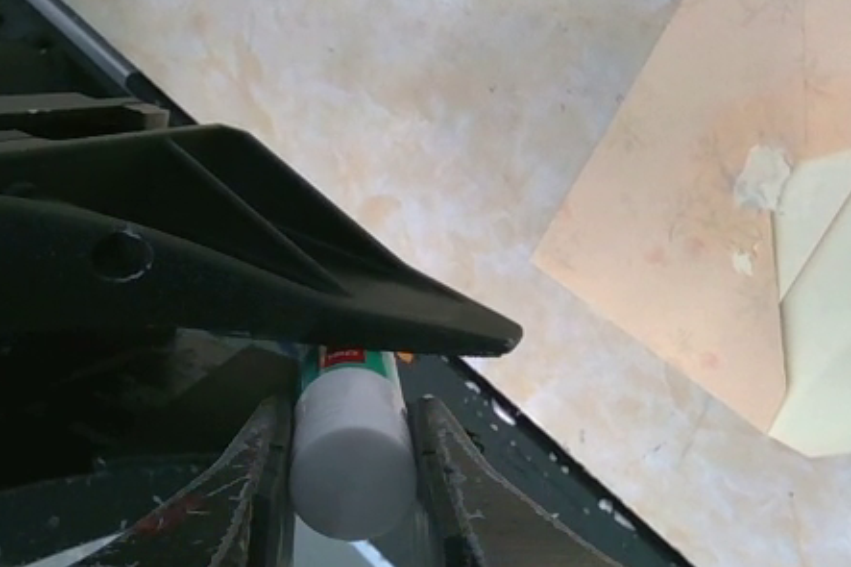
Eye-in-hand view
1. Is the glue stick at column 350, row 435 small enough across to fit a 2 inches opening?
yes
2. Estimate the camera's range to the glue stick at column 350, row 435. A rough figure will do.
5 inches
